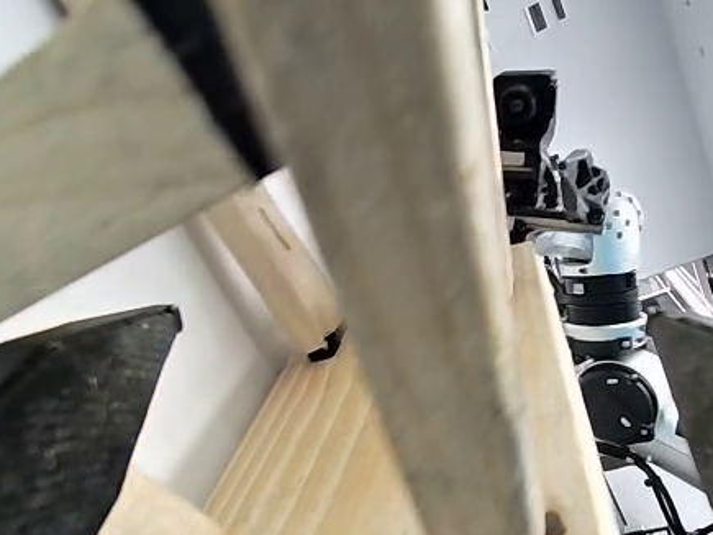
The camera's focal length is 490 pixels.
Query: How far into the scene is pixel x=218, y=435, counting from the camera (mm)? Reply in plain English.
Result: The camera sees pixel x=218, y=435 at a depth of 236 mm.
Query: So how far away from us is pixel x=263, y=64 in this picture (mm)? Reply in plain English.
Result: Seen from the camera, pixel x=263, y=64 lies at a depth of 47 mm.
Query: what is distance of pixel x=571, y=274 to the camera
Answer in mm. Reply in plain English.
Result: From the viewpoint of this photo, pixel x=571, y=274 is 381 mm away.
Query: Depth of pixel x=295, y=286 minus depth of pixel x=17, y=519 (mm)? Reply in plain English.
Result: Along the optical axis, pixel x=295, y=286 is offset behind pixel x=17, y=519 by 201 mm.
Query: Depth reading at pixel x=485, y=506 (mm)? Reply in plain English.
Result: The distance from the camera to pixel x=485, y=506 is 62 mm.
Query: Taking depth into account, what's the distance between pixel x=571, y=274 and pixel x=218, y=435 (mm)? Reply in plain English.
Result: Measured point to point, pixel x=571, y=274 and pixel x=218, y=435 are 285 mm apart.
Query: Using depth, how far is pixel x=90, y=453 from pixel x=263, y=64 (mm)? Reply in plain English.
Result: The real-world distance between pixel x=90, y=453 and pixel x=263, y=64 is approximately 59 mm.
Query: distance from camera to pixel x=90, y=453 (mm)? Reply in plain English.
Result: Seen from the camera, pixel x=90, y=453 lies at a depth of 73 mm.
